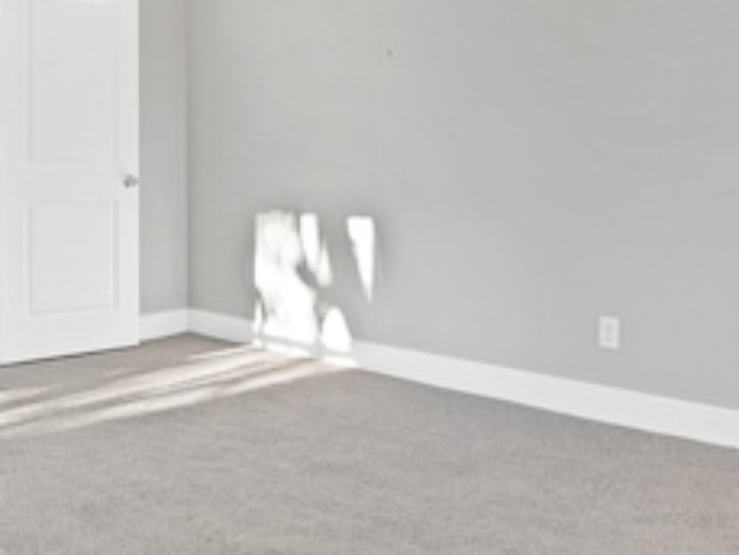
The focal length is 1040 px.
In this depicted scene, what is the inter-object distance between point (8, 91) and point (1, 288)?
1018mm

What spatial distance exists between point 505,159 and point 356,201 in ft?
2.84

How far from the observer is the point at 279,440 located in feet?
13.6

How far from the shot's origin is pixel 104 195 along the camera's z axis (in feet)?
18.3

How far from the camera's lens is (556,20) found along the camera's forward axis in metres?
4.67

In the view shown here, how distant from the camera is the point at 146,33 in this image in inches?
228

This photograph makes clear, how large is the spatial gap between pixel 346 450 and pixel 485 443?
0.55 meters

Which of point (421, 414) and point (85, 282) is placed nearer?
point (421, 414)

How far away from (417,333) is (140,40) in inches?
88.7

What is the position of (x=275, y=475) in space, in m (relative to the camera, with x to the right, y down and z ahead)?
(-0.34, 0.68, 3.73)

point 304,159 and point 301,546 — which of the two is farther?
point 304,159

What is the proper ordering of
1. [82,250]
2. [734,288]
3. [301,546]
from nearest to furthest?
[301,546] → [734,288] → [82,250]

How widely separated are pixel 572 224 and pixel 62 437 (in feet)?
7.58

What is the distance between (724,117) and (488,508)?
1.81 metres

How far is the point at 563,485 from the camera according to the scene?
3.84m

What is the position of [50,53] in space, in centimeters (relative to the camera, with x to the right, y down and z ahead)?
(-167, -118, 522)

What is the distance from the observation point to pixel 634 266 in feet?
15.1

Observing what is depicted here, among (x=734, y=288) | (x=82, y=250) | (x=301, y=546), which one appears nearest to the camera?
(x=301, y=546)

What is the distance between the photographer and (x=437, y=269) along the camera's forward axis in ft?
16.9

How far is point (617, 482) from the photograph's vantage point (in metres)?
3.92

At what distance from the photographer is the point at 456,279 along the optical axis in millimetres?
5102

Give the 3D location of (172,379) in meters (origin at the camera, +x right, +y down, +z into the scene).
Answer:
(-0.96, 0.49, 5.06)

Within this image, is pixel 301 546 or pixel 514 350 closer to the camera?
pixel 301 546
